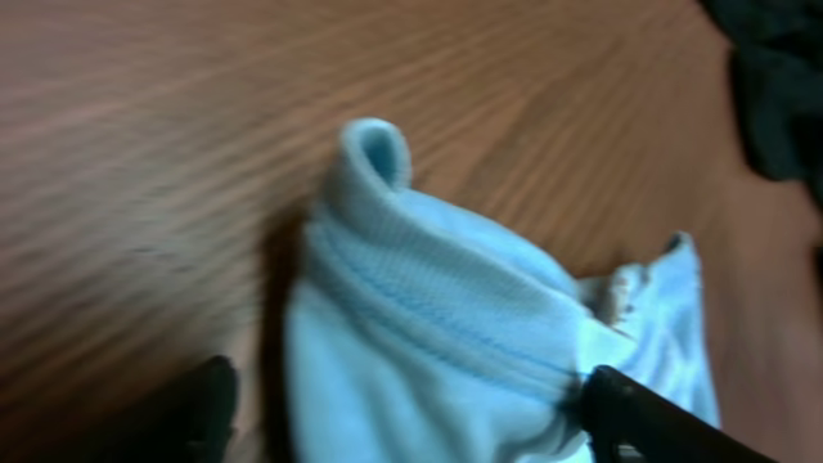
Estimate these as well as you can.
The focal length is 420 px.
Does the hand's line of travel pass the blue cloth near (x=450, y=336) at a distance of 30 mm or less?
Yes.
